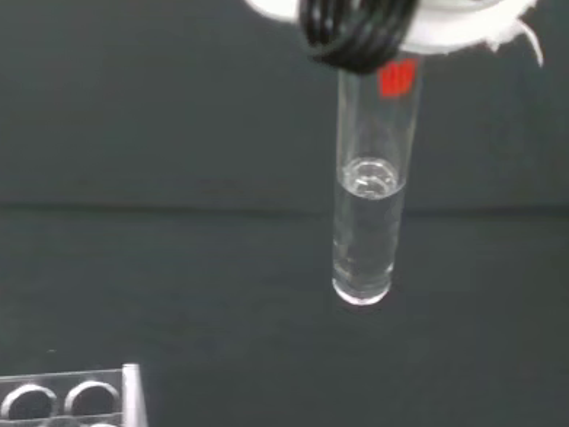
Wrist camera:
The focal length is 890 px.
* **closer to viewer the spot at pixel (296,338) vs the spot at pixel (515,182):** the spot at pixel (296,338)
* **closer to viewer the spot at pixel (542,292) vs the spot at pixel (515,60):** the spot at pixel (542,292)
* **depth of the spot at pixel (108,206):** 525 mm
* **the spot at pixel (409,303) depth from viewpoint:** 485 mm
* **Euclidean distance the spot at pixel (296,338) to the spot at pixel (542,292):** 143 mm
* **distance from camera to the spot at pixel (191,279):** 491 mm
